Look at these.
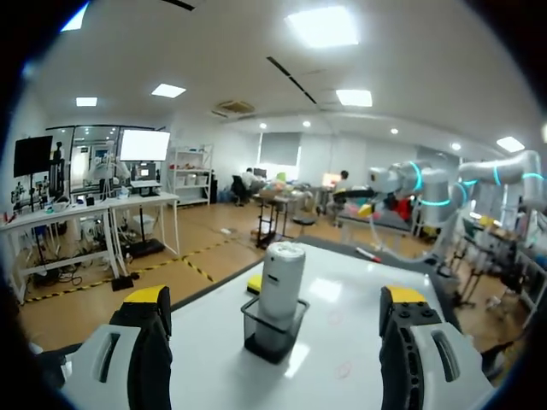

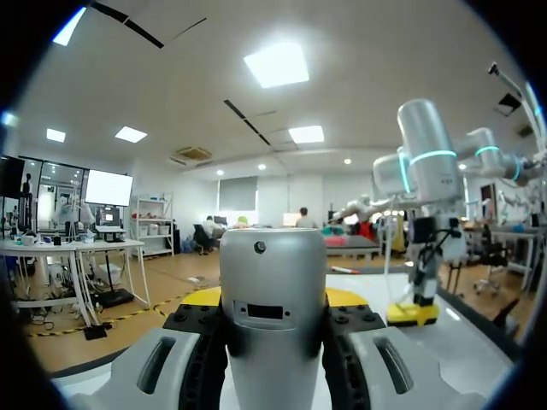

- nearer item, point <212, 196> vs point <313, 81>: point <313, 81>
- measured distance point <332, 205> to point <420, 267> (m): 4.86
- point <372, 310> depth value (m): 0.34
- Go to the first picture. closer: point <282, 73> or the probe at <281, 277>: probe at <281, 277>
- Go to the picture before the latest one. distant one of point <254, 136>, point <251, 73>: point <254, 136>
